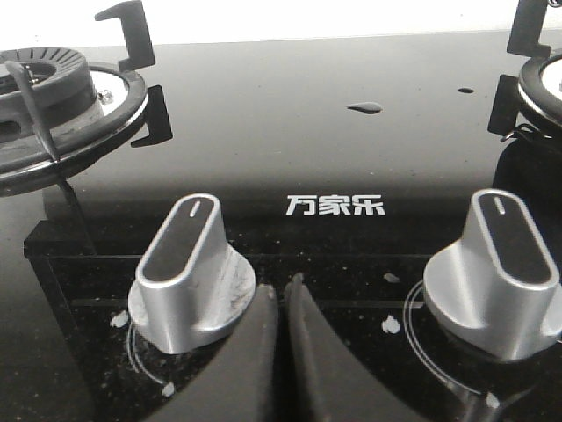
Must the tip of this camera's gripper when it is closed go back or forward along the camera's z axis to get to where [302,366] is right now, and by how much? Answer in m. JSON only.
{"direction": "back", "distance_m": 0.041}

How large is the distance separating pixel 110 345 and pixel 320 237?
9.6 cm

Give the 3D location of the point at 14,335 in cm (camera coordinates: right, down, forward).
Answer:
(-9.9, 5.2, 16.1)

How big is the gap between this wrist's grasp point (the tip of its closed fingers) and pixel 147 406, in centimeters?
5.7

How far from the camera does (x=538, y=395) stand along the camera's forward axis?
0.438 feet

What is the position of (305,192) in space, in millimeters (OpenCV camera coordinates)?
(12, 0, 228)

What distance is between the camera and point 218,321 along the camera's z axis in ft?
0.465

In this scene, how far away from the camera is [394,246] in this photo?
19.1cm

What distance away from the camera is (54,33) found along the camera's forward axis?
0.539m

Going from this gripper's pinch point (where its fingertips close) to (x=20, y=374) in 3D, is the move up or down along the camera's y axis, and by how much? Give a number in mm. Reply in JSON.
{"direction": "down", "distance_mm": 28}

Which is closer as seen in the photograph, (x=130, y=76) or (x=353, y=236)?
(x=353, y=236)

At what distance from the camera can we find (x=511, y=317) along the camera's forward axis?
0.411ft

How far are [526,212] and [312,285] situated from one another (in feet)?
0.264

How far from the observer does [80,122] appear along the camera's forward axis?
0.295 metres

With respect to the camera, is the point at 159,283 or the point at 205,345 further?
the point at 205,345

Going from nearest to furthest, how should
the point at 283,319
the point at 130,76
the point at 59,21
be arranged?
the point at 283,319 < the point at 130,76 < the point at 59,21

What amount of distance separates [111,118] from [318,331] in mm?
256

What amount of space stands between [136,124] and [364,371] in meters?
0.268

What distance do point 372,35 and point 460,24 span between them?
11.0 centimetres

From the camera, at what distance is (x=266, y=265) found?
185 mm

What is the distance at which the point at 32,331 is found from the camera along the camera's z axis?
0.533ft

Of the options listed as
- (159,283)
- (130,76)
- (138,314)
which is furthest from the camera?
(130,76)

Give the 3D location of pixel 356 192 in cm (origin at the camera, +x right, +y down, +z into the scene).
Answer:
(4.0, -0.1, 22.7)

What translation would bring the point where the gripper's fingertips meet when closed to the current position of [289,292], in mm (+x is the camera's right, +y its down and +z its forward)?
(2, -9, -10)

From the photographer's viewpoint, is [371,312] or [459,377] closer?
[459,377]

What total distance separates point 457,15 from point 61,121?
44.5 cm

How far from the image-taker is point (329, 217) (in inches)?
8.26
